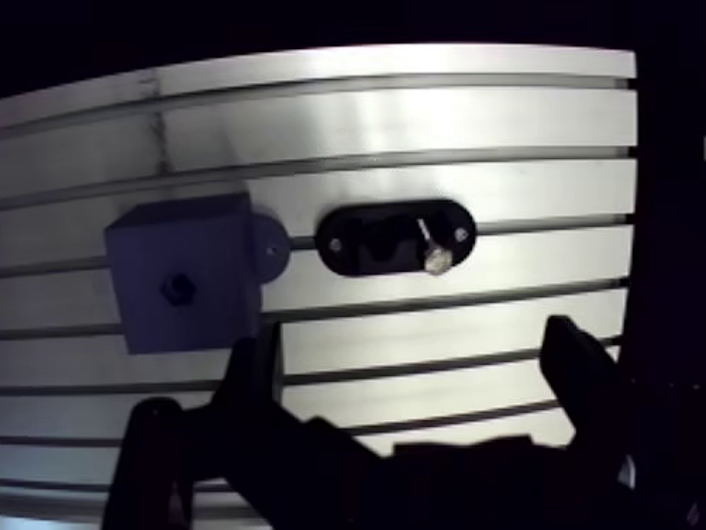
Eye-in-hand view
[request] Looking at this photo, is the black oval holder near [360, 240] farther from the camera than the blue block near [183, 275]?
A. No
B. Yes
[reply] B
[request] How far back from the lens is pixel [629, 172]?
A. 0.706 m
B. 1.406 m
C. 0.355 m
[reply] C
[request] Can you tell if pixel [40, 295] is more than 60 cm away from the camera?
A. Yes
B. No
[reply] B
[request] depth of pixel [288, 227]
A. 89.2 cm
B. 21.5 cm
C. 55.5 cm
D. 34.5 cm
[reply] D
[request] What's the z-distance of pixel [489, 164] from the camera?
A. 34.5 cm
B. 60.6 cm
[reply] A
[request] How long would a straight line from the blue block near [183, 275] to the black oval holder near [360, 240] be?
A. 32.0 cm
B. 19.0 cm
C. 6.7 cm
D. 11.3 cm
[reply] D
